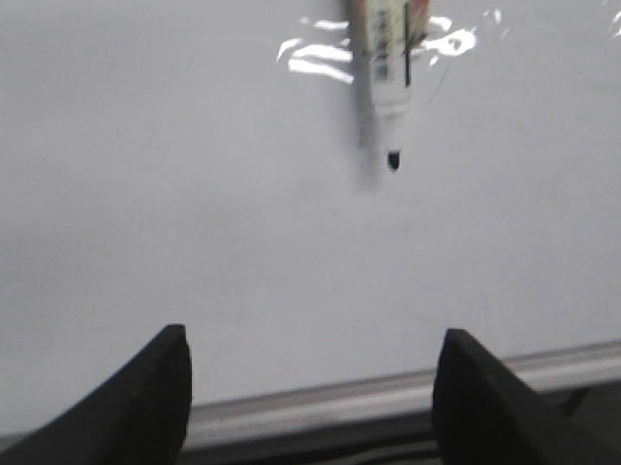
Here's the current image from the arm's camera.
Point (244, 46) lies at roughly 210 millimetres from the camera.
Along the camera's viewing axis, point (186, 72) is 210 millimetres out.
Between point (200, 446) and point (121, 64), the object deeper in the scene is point (200, 446).
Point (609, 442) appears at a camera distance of 547 millimetres.
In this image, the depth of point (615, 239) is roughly 255 millimetres.
